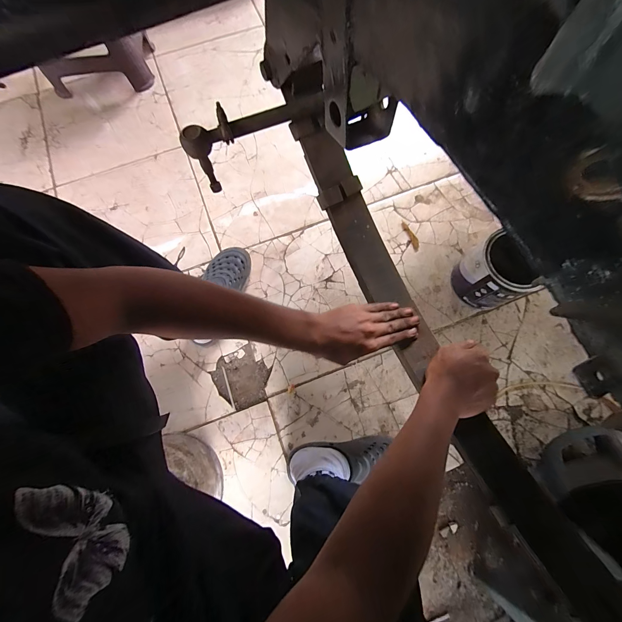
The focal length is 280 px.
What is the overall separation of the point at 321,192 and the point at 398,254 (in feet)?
1.234

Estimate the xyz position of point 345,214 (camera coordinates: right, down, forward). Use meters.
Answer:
(0.057, -0.163, 0.474)

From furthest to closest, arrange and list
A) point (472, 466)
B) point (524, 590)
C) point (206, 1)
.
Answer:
point (524, 590) → point (472, 466) → point (206, 1)

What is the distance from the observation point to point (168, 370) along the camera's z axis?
2.269 feet

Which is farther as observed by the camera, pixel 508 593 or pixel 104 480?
pixel 508 593

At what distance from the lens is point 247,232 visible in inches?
31.20

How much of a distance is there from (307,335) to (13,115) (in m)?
1.162

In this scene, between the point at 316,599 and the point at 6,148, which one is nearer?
the point at 316,599

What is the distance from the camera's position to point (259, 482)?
24.40 inches

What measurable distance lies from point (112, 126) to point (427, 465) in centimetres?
117.2

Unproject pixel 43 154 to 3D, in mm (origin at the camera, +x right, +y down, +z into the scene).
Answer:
(-771, -451, 815)

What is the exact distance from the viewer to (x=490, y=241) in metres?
0.608

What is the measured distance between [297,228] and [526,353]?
664mm

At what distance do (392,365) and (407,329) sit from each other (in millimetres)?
266

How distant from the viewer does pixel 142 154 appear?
837mm

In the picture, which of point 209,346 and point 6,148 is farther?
point 6,148

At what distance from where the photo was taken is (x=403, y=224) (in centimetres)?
79.0

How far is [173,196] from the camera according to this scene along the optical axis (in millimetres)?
807

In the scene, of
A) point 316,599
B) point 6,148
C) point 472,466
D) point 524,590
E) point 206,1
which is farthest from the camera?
point 6,148

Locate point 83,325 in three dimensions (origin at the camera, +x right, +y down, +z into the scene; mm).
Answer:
(-224, 14, 279)

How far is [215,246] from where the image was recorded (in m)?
0.789

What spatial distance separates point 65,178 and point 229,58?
62.4 cm

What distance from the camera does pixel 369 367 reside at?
70.3 cm
